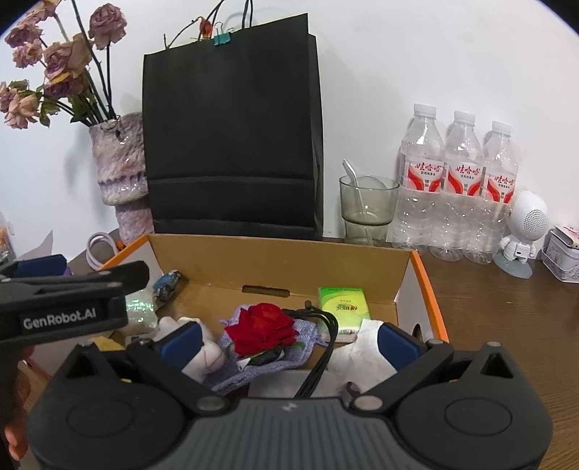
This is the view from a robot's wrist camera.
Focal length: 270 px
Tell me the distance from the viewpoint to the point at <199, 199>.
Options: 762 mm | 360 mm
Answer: 360 mm
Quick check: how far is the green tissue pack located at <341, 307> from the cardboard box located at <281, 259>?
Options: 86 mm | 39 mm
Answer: 86 mm
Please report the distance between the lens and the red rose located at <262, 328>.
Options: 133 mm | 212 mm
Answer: 212 mm
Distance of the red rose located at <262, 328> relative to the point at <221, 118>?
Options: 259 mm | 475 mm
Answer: 259 mm
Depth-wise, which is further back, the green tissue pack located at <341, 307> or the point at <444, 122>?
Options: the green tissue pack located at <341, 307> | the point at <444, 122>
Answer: the point at <444, 122>
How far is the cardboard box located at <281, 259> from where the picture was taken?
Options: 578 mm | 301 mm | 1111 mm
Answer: 301 mm
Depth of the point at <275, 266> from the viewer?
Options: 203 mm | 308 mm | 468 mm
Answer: 308 mm
